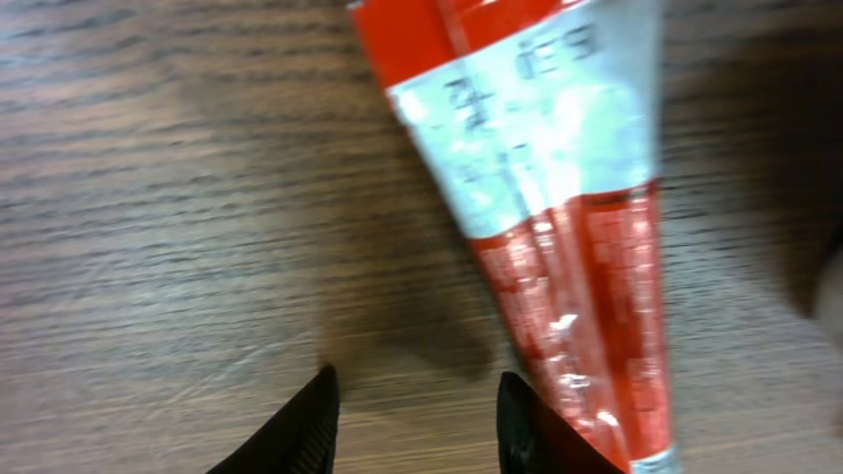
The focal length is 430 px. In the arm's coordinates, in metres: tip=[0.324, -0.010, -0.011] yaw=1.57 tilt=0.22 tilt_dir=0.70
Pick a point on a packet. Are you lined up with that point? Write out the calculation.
Packet: pixel (519, 83)
Spot straight below the gripper: (414, 379)
Offset right in the image ≈ 0.015 m
Offset up in the image ≈ 0.066 m
Image right, in the arm's axes = (cos(yaw), sin(yaw)) = (cos(1.57), sin(1.57)) = (0.001, 1.000)
Image up, in the arm's axes = (-sin(yaw), cos(yaw)) = (-1.000, 0.001)
Move = offset right × image right + offset up × image up = 0.015 × (0.001, 1.000) + 0.066 × (-1.000, 0.001) = (-0.066, 0.015) m
Target = tip + move = (0.324, -0.010) + (-0.066, 0.015) = (0.258, 0.005) m
Distance to move = √((-0.066)² + 0.015²) = 0.068 m
Lined up (within 0.02 m)? 0.068 ≥ 0.02, so no
